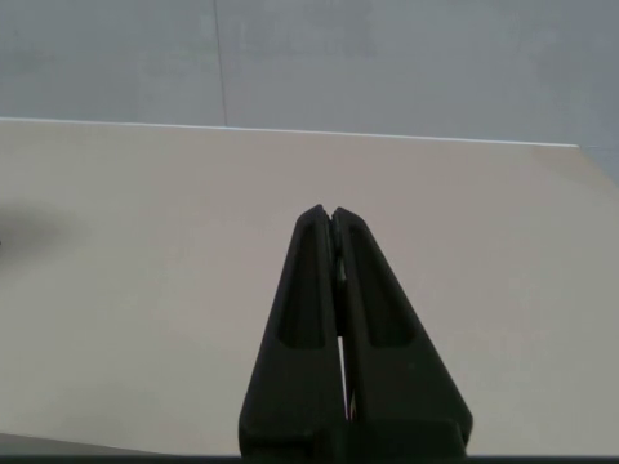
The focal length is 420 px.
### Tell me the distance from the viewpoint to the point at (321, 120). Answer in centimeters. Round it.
75 cm from the camera.

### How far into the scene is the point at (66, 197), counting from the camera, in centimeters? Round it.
Its depth is about 50 cm.

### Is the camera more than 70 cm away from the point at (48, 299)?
no

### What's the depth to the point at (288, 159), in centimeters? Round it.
Looks like 57 cm.

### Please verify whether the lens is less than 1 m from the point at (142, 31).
yes

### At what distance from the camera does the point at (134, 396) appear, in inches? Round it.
Estimated at 12 in.

